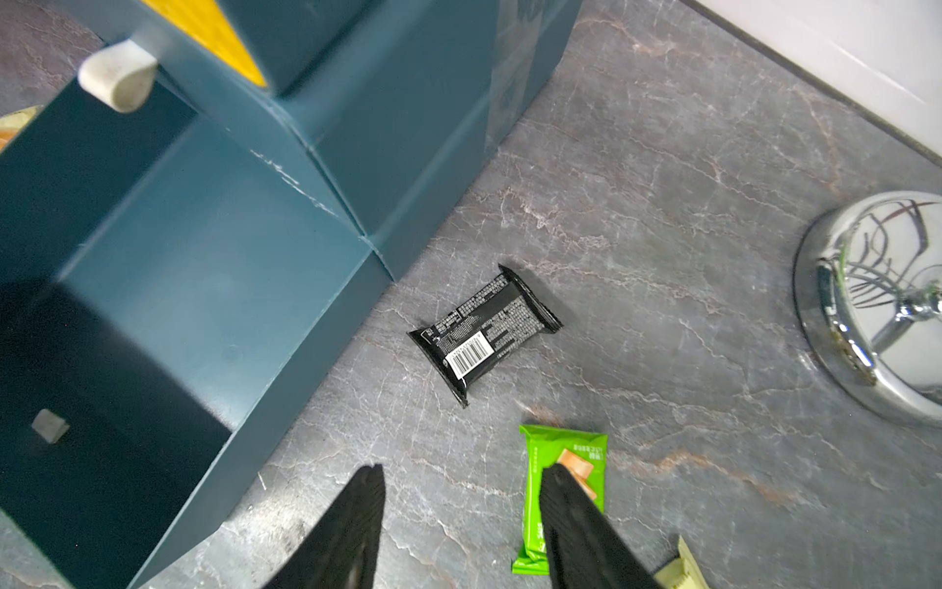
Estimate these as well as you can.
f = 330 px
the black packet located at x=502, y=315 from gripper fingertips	4.5 inches.
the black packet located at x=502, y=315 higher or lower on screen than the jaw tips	Higher.
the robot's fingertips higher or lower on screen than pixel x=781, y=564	Higher.
